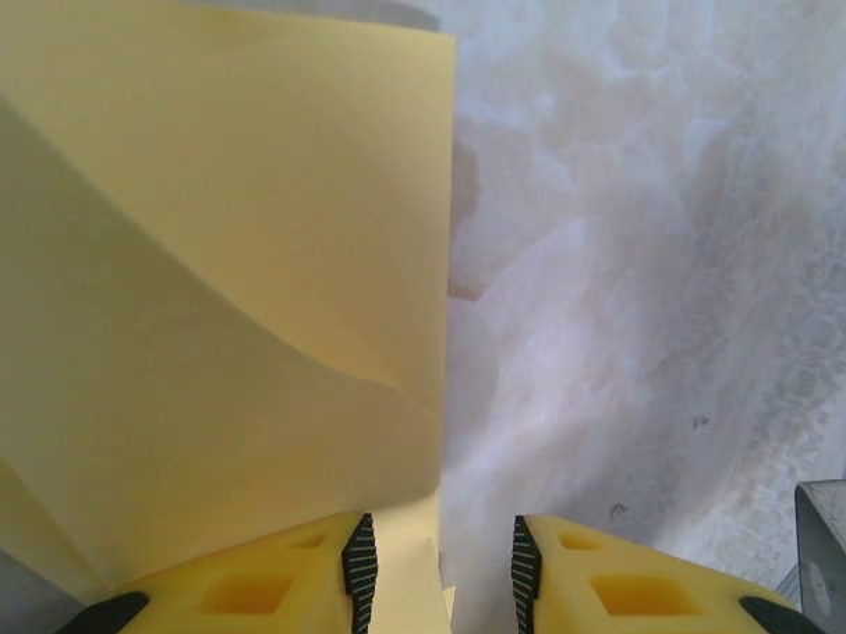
Is the paper at (225, 201) within a radius of 11 centimetres around the gripper fingertips? Yes or no? Answer: yes
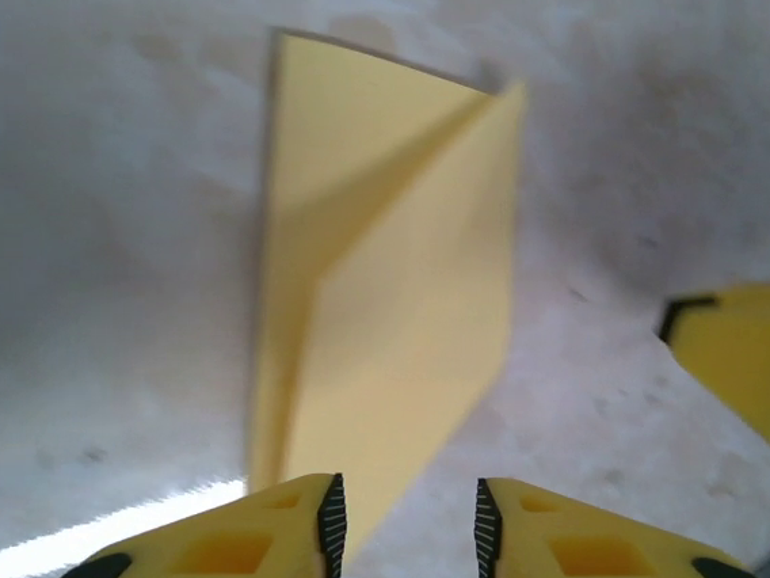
Is the creased yellow sheet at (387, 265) within a radius of 4 centimetres around the gripper fingertips? Yes or no? Answer: no
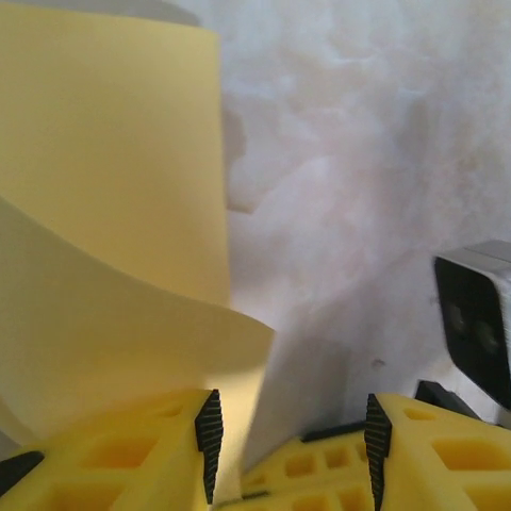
Is the yellow paper at (88, 112) within a radius of 3 centimetres around the gripper fingertips? Yes or no? Answer: no
